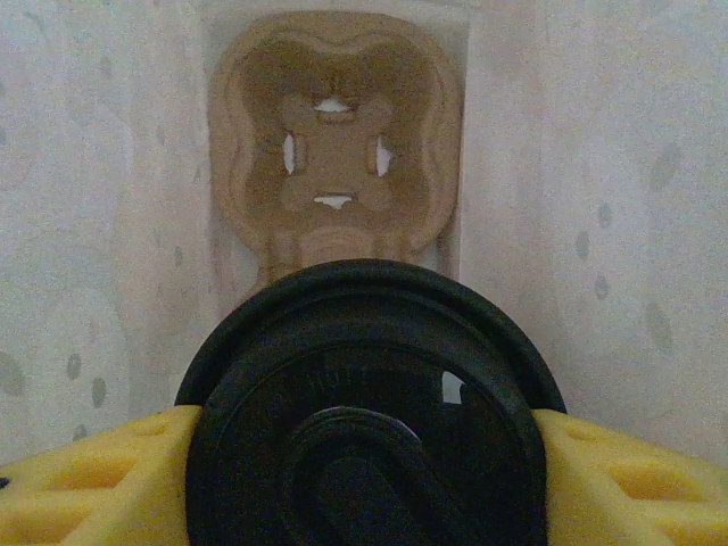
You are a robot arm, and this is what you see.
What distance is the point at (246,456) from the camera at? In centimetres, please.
7.8 cm
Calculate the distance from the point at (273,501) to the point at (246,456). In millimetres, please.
9 mm
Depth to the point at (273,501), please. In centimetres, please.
7.9 cm
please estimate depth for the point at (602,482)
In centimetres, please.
6.5 cm
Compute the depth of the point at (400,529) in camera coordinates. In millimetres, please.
78 mm
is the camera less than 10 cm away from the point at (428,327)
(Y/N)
Y
